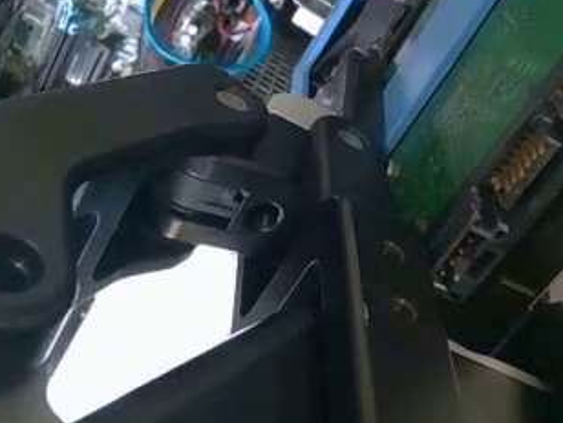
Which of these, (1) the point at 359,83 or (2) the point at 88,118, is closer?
(2) the point at 88,118

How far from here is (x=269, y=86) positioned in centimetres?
31.2

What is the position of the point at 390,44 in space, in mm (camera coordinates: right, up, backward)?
(24, 36, -154)

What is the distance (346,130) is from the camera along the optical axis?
0.117 meters

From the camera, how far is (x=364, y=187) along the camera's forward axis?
0.104 m

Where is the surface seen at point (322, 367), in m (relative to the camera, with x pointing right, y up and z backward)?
(0.005, -0.017, -0.081)

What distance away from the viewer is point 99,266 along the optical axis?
3.94 inches

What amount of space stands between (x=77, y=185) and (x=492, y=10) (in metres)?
0.072

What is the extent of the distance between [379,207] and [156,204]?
32mm

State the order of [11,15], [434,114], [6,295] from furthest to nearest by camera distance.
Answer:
1. [11,15]
2. [434,114]
3. [6,295]

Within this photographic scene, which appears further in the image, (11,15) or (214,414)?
(11,15)

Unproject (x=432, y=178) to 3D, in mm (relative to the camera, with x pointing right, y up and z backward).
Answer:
(24, 5, -116)

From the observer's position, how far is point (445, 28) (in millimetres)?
127

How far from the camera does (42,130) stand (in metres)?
0.087

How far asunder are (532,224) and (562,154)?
0.036 ft

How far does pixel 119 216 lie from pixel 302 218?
0.080ft

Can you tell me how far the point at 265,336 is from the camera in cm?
8.3

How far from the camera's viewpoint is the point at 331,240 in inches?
3.57

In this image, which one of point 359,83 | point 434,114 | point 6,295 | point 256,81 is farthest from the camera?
point 256,81

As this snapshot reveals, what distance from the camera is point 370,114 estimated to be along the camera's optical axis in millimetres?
135

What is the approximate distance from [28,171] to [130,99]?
0.021 metres

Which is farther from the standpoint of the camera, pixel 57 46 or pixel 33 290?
pixel 57 46

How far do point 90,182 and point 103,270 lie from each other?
12 millimetres
